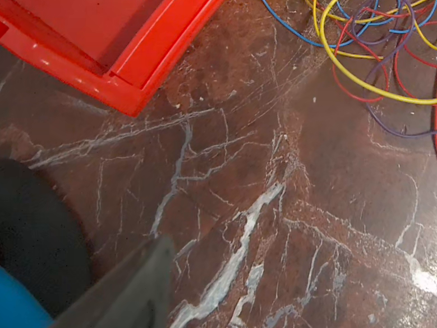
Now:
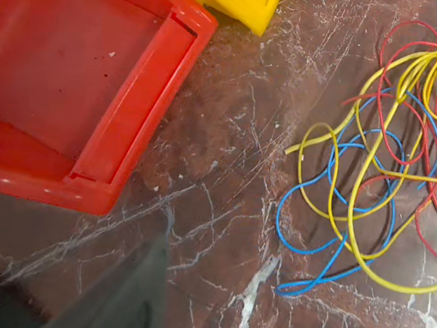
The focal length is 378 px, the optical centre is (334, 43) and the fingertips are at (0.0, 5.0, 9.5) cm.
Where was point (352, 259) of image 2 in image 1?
[350, 197]
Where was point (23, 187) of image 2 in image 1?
[69, 76]
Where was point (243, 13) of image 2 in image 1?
out of view
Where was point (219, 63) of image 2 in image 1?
[247, 2]
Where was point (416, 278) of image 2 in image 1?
[406, 223]
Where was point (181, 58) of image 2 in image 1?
out of view
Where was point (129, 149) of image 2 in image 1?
[161, 62]
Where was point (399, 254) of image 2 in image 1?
[393, 199]
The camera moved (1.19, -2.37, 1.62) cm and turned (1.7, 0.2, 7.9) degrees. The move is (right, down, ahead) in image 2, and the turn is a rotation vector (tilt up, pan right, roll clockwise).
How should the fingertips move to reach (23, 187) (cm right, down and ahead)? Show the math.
Match in image 1: (69, 76)
Lens distortion: small, but non-square pixels can throw off triangulation
Depth ≈ 17.4 cm
Right of the camera ≈ -14.4 cm
Down from the camera ≈ 6.2 cm
Offset = (right, down, depth) - fingertips = (-14.4, 6.2, 17.4) - (0.0, 5.0, 9.5) = (-14.4, 1.2, 7.9) cm
Is that point where the fingertips would close? no
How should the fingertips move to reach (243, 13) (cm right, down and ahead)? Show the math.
Match in image 1: out of view, so can't triangulate
Depth ≈ 22.7 cm
Right of the camera = (x - centre x) * depth / focal length = (243 - 334) * 22.7 / 378 = -5.5 cm
Down from the camera = (y - centre y) * depth / focal length = (13 - 43) * 22.7 / 378 = -1.8 cm
Offset = (right, down, depth) - fingertips = (-5.5, -1.8, 22.7) - (0.0, 5.0, 9.5) = (-5.5, -6.8, 13.2) cm
Is that point where the fingertips would close? no
